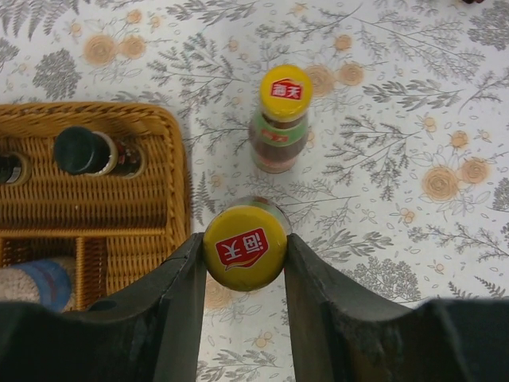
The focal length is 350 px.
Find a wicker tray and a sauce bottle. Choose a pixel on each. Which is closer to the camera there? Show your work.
Wicker tray: pixel (106, 219), depth ≈ 39.2 cm
Sauce bottle: pixel (95, 155), depth ≈ 28.4 cm
Compare the depths: 28.4 < 39.2
Closer to the camera: sauce bottle
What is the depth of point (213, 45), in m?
0.407
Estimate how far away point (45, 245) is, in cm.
39.1
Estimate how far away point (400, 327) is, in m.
0.040
